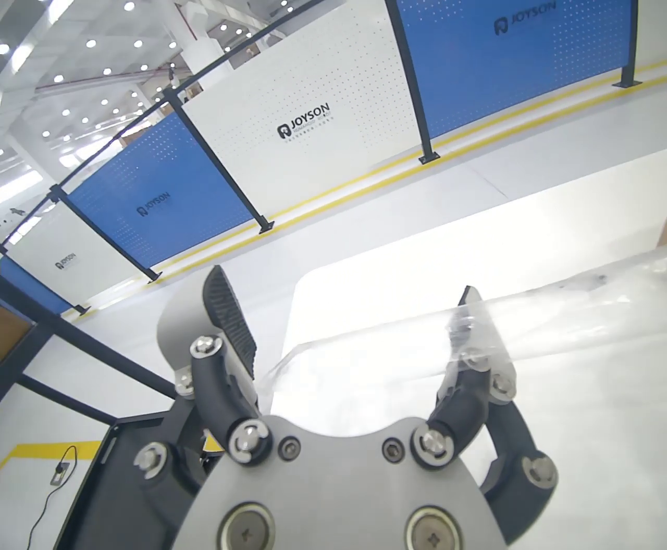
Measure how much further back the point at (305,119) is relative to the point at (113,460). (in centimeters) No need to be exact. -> 116 centimeters.
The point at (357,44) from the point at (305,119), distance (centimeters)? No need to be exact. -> Around 54 centimeters.
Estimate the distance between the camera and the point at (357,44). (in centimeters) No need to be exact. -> Depth: 145 centimeters.
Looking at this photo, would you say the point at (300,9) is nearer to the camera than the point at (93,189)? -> yes
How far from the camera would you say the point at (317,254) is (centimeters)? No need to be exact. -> Close to 160 centimeters.
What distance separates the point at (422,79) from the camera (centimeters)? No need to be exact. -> I'd say 158 centimeters.
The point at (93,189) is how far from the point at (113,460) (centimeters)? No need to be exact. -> approx 222 centimeters
